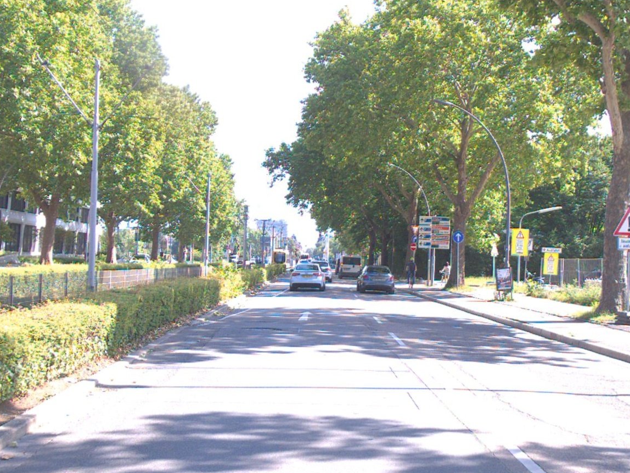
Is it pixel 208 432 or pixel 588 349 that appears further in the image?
pixel 588 349

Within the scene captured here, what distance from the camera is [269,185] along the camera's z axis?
258 feet

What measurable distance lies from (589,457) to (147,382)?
5.51 metres

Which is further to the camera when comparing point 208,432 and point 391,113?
point 391,113

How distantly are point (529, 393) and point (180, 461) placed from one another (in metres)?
5.23

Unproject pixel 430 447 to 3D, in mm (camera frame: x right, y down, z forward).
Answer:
(946, 1642, 7186)

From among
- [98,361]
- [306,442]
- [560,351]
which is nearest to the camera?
[306,442]

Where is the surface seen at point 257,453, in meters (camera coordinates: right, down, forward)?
(-0.45, 1.62, 6.91)

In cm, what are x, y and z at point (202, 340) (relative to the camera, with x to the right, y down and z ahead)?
(-198, 173, 1552)

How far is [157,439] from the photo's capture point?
7300mm

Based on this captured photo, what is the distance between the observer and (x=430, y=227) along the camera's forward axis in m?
61.0

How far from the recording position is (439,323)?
22.5 meters

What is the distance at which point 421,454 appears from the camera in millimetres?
6918

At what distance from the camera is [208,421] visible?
317 inches

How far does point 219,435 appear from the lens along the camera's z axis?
24.8 feet

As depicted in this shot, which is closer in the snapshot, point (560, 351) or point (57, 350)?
point (57, 350)

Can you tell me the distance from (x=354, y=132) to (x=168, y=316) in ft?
105

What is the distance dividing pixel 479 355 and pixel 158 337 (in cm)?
566

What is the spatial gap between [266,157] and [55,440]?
7089cm

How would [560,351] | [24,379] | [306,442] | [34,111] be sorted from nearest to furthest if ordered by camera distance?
1. [306,442]
2. [24,379]
3. [560,351]
4. [34,111]

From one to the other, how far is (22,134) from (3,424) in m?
42.7

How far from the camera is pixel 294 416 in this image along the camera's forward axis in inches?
330

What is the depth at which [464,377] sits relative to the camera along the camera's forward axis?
1157 centimetres
